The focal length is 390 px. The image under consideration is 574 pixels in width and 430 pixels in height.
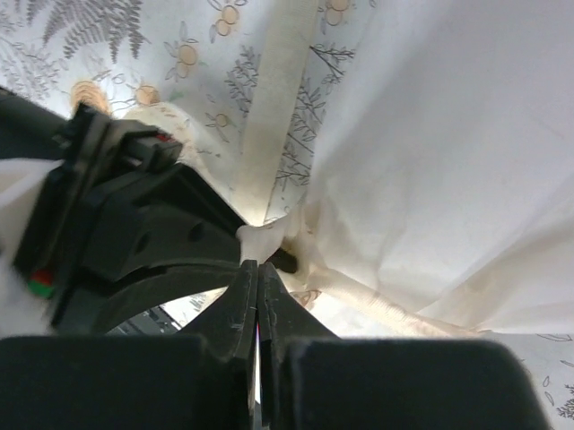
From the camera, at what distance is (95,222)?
0.339 ft

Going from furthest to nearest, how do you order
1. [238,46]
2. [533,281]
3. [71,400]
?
[238,46]
[533,281]
[71,400]

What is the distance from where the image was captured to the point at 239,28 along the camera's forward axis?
21.1 cm

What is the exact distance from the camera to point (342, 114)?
196 millimetres

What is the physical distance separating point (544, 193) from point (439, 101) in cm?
5.9

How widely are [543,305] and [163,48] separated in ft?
0.807

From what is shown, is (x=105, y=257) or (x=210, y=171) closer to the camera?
(x=105, y=257)

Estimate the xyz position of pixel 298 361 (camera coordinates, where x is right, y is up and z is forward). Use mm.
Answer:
(1, -12, 33)

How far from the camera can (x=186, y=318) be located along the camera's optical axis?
0.323m

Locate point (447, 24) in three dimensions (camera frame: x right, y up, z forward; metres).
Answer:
(0.065, 0.078, 0.163)

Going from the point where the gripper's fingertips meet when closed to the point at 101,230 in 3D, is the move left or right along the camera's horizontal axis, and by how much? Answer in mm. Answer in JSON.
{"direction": "left", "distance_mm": 41}

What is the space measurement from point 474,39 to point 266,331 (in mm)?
149

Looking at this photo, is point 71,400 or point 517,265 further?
point 517,265

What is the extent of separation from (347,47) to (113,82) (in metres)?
0.162

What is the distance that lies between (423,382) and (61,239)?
0.346 ft

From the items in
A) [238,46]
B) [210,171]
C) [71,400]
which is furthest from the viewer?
[210,171]

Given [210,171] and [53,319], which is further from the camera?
[210,171]

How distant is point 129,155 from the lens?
0.486ft

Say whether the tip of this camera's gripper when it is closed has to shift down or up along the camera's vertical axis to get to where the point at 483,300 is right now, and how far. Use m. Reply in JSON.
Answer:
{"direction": "down", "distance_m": 0.021}

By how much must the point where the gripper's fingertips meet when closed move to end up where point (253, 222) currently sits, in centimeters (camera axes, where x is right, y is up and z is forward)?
(-1.2, 1.5, 10.9)

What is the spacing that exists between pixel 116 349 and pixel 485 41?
179mm

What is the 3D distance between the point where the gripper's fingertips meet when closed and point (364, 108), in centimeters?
9.5

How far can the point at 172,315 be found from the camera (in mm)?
329

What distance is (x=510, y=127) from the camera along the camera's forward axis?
16.8cm

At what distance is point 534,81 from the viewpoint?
16.0 cm

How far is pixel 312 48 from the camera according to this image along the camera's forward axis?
0.659 feet

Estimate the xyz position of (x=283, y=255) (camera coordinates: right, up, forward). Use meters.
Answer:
(-0.002, -0.021, 0.203)
